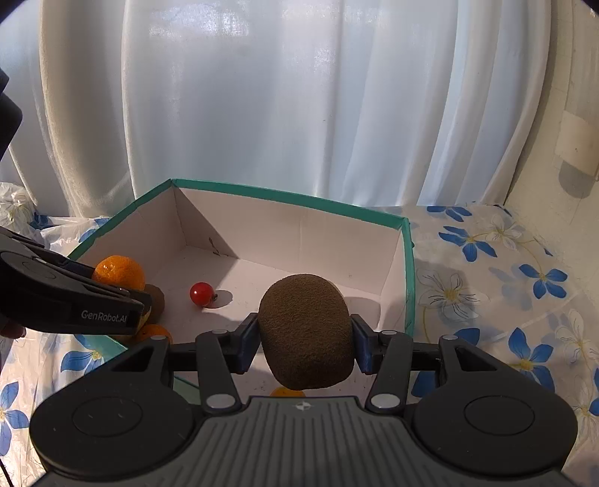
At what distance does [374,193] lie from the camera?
1.540ft

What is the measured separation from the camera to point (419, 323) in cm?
28.8

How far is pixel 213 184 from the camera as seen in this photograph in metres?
0.30

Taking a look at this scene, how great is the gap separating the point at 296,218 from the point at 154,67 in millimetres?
282

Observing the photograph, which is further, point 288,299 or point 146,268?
point 146,268

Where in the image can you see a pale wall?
(569,209)

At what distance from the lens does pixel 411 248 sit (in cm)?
22.2

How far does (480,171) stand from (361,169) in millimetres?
258

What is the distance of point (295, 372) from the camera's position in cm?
10.5

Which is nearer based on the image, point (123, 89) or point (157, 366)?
point (157, 366)

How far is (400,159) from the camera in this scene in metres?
0.42

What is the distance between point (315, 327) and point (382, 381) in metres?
0.05

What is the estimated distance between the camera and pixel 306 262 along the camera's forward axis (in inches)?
12.89

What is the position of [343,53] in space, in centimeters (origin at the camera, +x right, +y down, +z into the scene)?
(5.6, -27.3, 30.8)

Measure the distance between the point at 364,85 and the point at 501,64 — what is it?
27.0 cm

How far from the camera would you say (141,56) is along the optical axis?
25.0cm

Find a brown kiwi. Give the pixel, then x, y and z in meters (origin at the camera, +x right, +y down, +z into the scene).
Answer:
(306,331), at (0.001, 0.031, 0.110)

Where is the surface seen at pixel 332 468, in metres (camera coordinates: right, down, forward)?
(0.005, 0.037, 0.038)

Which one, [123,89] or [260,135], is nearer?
[123,89]
